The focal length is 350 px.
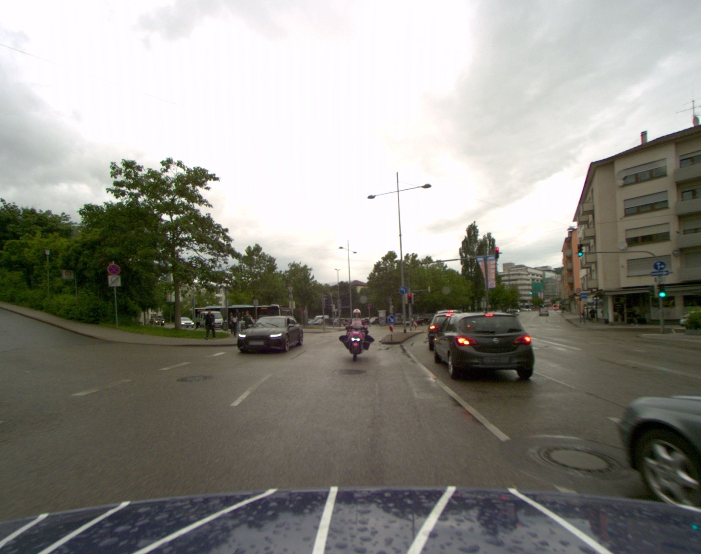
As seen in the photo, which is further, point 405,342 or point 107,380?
point 405,342

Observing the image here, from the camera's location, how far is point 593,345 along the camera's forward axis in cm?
1516

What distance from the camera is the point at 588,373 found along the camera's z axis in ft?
28.8

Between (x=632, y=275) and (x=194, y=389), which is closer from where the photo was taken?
(x=194, y=389)

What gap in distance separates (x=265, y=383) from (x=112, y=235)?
19.0m

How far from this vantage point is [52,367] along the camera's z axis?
9917 millimetres

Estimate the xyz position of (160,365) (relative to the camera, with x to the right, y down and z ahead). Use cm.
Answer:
(-608, 284, 1053)

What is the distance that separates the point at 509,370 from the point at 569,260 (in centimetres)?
8426

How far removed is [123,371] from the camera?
30.8 feet

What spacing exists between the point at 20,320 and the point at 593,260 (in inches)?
2014

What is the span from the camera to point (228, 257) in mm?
22330

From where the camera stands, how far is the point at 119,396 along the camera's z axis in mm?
6587

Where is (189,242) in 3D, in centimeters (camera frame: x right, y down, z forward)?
(-1040, -216, 2223)

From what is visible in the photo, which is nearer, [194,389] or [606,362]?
[194,389]

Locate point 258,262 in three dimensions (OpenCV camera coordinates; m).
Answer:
(-10.59, -1.47, 39.49)

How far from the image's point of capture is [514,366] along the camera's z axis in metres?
7.05

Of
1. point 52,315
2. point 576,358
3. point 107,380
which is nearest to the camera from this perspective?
point 107,380

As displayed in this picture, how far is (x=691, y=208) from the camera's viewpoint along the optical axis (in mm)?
31475

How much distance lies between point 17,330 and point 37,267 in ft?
42.0

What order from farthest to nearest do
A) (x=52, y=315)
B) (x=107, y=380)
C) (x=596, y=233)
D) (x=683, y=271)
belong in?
(x=596, y=233)
(x=683, y=271)
(x=52, y=315)
(x=107, y=380)

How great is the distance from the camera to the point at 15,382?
7.78 meters

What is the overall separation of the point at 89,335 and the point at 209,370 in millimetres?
11239

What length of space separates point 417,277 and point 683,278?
42162mm
